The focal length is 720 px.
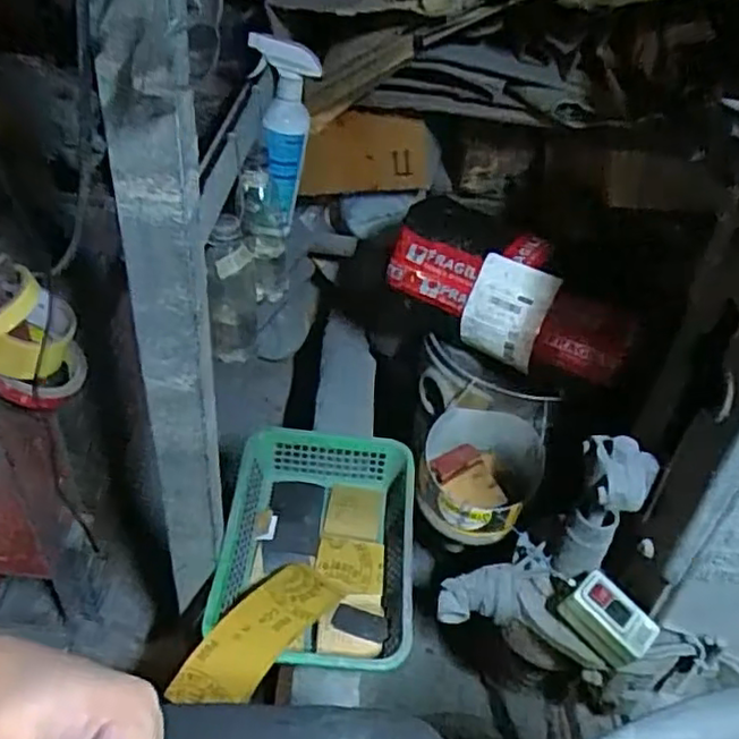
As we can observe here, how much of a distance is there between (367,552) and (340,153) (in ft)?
1.850

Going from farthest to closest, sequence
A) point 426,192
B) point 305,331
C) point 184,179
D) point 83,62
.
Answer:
point 305,331 > point 426,192 > point 184,179 > point 83,62

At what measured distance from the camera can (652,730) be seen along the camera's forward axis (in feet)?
1.352

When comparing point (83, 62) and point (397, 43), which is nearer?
point (83, 62)

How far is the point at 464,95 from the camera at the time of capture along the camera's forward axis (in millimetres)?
940

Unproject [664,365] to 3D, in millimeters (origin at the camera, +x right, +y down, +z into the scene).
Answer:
(317, -4, 768)

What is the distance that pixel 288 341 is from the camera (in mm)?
1369

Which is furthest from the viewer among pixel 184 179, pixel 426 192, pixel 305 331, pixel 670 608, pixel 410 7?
pixel 305 331

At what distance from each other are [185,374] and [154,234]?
0.446 ft

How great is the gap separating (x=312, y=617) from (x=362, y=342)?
0.512 metres

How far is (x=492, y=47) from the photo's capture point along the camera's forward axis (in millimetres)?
965

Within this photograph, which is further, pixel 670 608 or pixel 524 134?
pixel 524 134

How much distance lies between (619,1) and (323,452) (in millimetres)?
622

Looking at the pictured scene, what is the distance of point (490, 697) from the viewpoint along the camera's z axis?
93.3cm

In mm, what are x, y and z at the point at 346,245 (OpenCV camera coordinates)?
(-39, -206, 1187)

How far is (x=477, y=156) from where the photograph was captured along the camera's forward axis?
1.060 meters

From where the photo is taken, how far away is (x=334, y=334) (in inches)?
46.40

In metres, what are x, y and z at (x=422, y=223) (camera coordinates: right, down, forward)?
(0.074, -0.204, 1.000)

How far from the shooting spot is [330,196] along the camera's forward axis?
44.48 inches

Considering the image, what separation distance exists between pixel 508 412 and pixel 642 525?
270 millimetres

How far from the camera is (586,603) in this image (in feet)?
2.270

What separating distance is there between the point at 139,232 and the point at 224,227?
18.8cm
